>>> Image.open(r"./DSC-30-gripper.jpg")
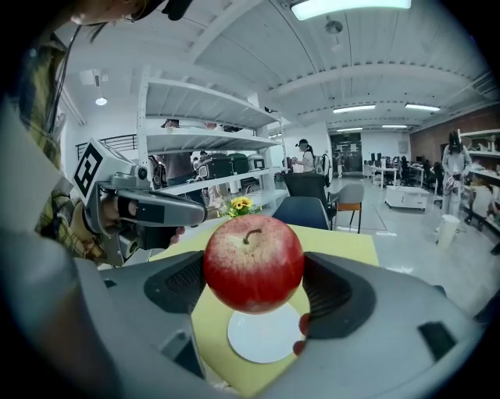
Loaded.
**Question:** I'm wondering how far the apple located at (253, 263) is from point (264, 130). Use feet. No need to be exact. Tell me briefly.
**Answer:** About 8 ft.

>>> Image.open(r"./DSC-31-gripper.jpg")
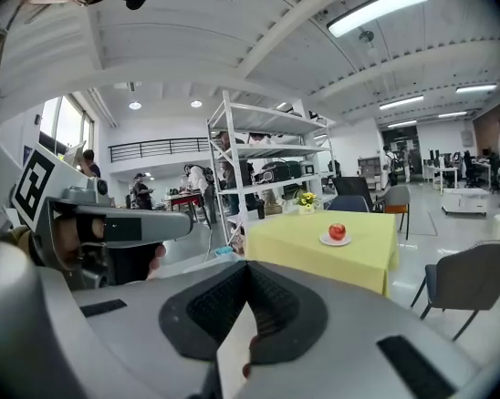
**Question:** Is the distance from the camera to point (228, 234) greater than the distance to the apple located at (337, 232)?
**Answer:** Yes.

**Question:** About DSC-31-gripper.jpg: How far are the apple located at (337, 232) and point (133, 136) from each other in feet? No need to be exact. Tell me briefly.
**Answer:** 27 ft or so.

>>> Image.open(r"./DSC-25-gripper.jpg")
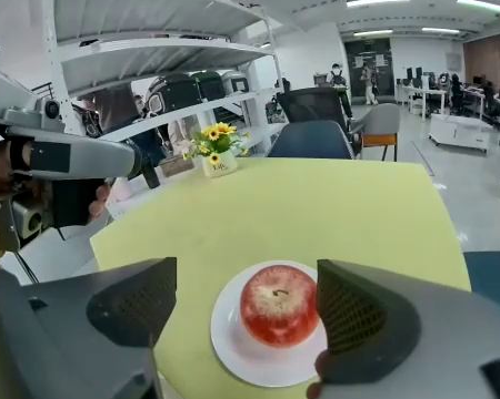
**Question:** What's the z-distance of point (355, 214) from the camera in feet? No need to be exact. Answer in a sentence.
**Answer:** It's roughly 1 ft from the lens.

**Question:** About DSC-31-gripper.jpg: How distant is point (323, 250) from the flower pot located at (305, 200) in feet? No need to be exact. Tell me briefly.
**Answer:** About 2 ft.

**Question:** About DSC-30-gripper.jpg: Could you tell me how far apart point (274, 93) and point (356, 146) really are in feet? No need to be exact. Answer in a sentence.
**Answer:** My estimate is 16 ft.

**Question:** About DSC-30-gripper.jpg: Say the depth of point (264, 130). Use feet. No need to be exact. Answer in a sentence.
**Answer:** I'd say 7 ft.

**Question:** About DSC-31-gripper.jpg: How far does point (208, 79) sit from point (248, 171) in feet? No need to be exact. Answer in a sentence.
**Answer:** They're about 5 ft apart.

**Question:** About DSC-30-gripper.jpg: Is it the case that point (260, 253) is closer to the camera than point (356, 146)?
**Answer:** Yes.

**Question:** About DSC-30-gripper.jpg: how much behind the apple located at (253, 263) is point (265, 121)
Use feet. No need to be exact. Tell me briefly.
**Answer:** Looks like 6 ft.

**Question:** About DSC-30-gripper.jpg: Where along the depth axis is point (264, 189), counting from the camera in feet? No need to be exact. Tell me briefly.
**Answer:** 8 ft, roughly.

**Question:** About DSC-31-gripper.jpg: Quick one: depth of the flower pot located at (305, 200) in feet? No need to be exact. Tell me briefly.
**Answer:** Estimated at 3 ft.

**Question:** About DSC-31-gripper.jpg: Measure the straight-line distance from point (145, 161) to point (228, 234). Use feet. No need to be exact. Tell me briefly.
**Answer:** 22 ft or so.

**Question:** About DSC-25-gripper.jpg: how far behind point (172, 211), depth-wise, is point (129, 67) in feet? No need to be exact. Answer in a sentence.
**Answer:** Point (129, 67) is 1 ft farther back.

